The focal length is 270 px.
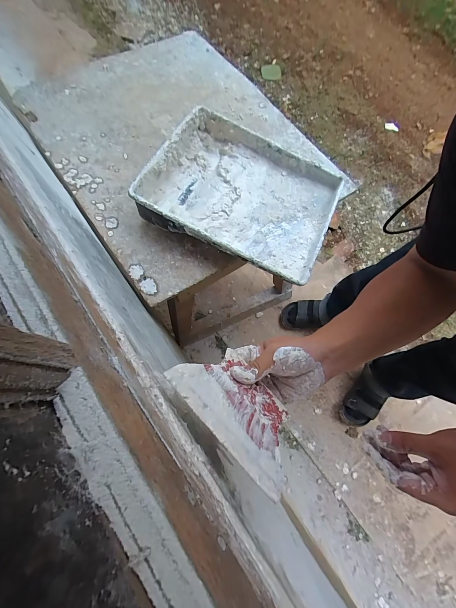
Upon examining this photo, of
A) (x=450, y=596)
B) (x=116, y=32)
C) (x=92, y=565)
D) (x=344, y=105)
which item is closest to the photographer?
(x=92, y=565)

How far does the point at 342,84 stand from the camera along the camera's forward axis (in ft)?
5.56

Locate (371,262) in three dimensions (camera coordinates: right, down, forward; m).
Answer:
(0.710, -0.203, 1.299)

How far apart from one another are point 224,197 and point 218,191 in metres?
0.02

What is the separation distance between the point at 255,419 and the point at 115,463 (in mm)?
159

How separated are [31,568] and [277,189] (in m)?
0.61

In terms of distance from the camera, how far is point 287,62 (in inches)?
70.14

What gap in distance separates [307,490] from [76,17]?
303.8cm

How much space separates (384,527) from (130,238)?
111.6 cm

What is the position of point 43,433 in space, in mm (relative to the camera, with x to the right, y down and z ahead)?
(-63, 45, 95)

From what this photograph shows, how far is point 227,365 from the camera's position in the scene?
278mm

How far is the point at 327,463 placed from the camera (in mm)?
891

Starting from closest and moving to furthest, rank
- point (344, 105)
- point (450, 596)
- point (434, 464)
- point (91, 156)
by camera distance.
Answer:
1. point (434, 464)
2. point (91, 156)
3. point (450, 596)
4. point (344, 105)

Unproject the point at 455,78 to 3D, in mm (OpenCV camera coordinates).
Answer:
(1551, -1528, 1765)

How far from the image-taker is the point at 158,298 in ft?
1.58

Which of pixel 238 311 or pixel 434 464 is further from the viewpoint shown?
pixel 238 311

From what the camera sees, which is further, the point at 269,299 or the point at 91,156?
the point at 269,299

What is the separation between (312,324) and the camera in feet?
3.29

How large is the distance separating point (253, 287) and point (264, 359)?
0.82 meters

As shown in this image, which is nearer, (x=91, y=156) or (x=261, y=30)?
(x=91, y=156)

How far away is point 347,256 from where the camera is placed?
51.76 inches

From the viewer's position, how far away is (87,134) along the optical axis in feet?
2.05

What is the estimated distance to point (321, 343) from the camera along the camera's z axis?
0.993ft
